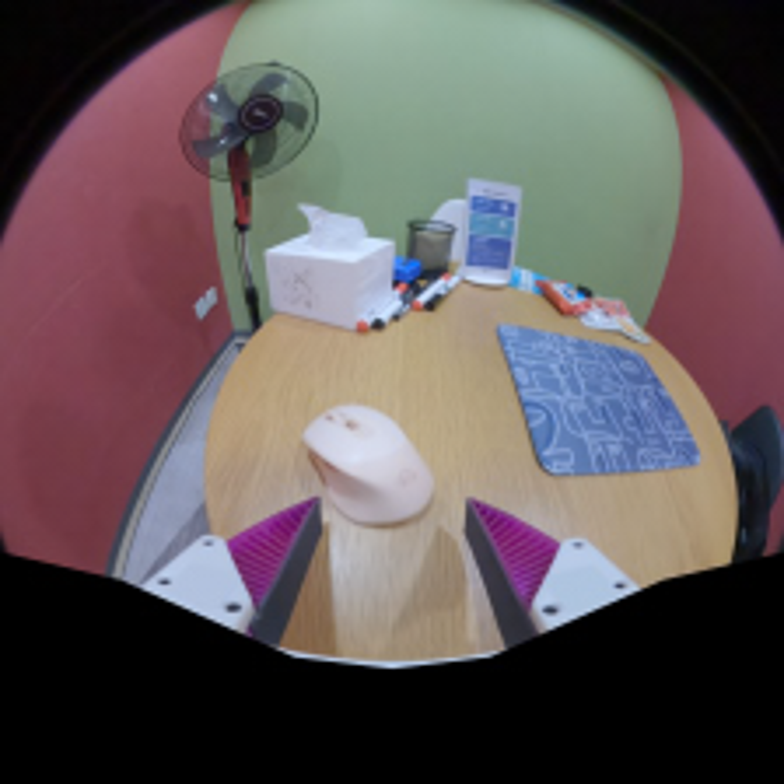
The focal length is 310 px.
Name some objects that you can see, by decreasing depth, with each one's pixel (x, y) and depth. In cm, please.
snack packet: [519, 278], 57.8 cm
snack packet: [607, 306], 52.7 cm
snack packet: [628, 323], 49.3 cm
snack packet: [561, 295], 48.2 cm
black mesh pen holder: [428, 243], 47.7 cm
snack packet: [596, 320], 47.5 cm
white tissue box: [306, 281], 36.4 cm
blue patterned mouse pad: [589, 407], 29.8 cm
pink computer mouse: [365, 460], 19.3 cm

